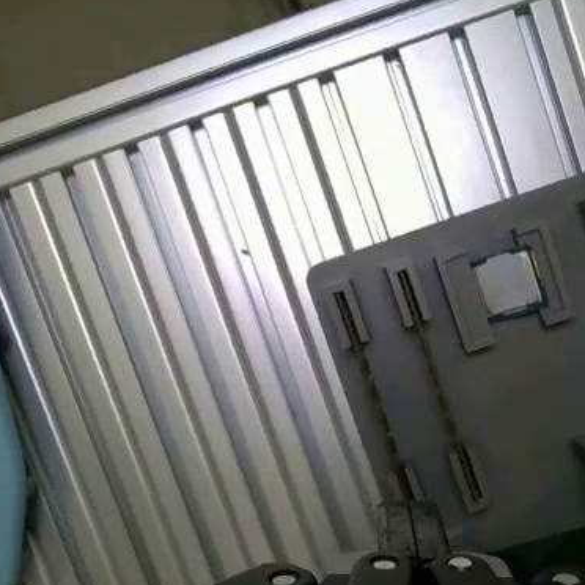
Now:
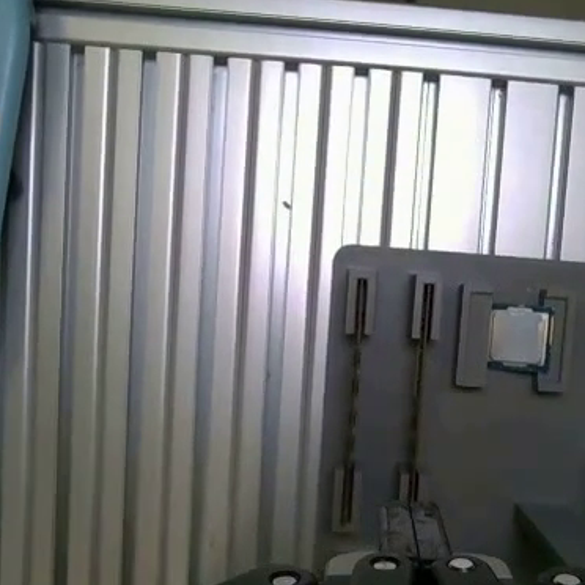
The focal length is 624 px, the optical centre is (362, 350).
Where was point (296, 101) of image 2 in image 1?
[213, 154]
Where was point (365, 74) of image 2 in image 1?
[265, 102]
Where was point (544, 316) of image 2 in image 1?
[524, 254]
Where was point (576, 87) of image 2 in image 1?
[465, 26]
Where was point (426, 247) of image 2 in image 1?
[388, 235]
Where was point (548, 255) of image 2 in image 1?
[506, 194]
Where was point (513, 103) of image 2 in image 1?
[412, 67]
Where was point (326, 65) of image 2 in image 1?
[226, 110]
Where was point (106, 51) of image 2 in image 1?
[28, 185]
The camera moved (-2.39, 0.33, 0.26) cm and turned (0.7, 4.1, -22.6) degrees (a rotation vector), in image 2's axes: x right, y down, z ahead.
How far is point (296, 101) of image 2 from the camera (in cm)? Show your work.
Same point in image 1: (213, 154)
Lens distortion: small
Corrected for the turn = (213, 154) rotated by (-0.7, -4.1, 22.6) degrees = (254, 108)
Parallax in x = 254 - 296 = -42 px
Pixels from centre = 254 - 362 = -108 px
Depth = (focal length * move right - pixels from centre * move ahead) / parallax = (624 * (-2.39) - (-108) * 0.26) / (-42) = (-1491.36 - (-28.08)) / (-42) = -1463.28 / (-42) = 34.8 cm
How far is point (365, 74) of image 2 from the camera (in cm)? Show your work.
Same point in image 1: (265, 102)
Lens distortion: small
Corrected for the turn = (265, 102) rotated by (-0.7, -4.1, 22.6) degrees = (323, 82)
Parallax in x = 323 - 365 = -42 px
Pixels from centre = 323 - 362 = -39 px
Depth = (focal length * move right - pixels from centre * move ahead) / parallax = (624 * (-2.39) - (-39) * 0.26) / (-42) = (-1491.36 - (-10.14)) / (-42) = -1481.22 / (-42) = 35.3 cm
